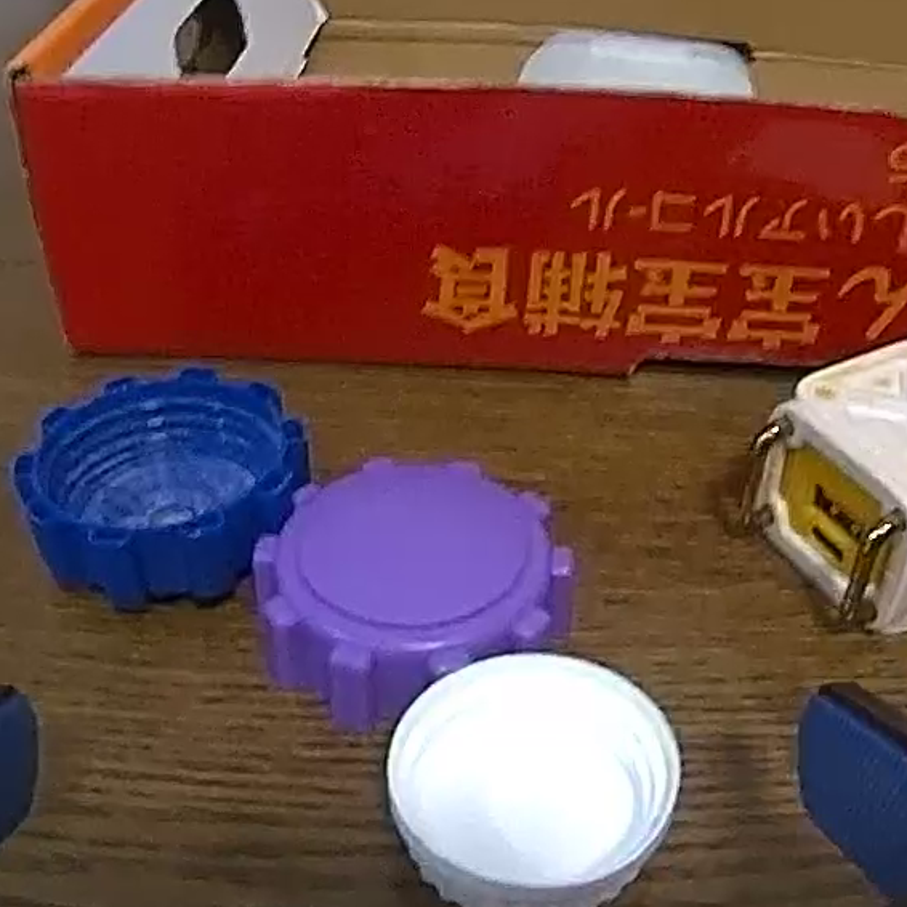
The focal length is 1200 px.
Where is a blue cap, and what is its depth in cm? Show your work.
Pixel: (159, 483)
Endpoints: (19, 506), (310, 471)
Size in the image = sqrt((310 - 19)^2 + (506 - 471)^2) = 293 px
Physical size ≈ 5.3 cm
Depth = focal length * physical size / size in the image = 1200 * 5.3 / 293 = 21.7 cm
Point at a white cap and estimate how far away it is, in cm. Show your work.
Pixel: (536, 803)
Endpoints: (386, 790), (680, 790)
Size in the image = 680 - 386 = 294 px
Physical size ≈ 4.2 cm
Depth = focal length * physical size / size in the image = 1200 * 4.2 / 294 = 17.1 cm
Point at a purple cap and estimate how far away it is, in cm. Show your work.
Pixel: (411, 582)
Endpoints: (259, 650), (549, 509)
Size in the image = sqrt((549 - 259)^2 + (650 - 509)^2) = 322 px
Physical size ≈ 5.5 cm
Depth = focal length * physical size / size in the image = 1200 * 5.5 / 322 = 20.5 cm
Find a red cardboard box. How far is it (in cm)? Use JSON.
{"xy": [718, 278], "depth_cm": 24.7}
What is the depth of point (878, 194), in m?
0.23
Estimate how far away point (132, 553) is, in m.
0.20
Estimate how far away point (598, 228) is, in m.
0.24
